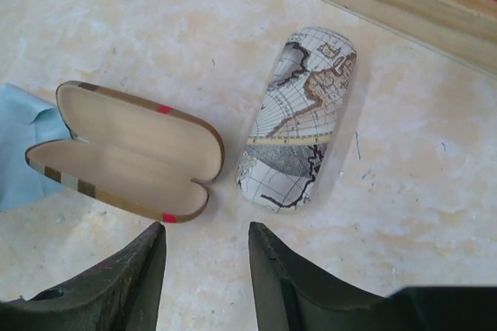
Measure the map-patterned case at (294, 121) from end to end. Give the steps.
Actual span ≈ 15.5 cm
Endpoints: (265, 207), (327, 29)
Apparent span = √((327 − 265)² + (207 − 29)²) = 188 px
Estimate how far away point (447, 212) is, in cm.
26.1
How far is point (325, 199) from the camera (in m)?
0.279
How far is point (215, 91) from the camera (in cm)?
31.8
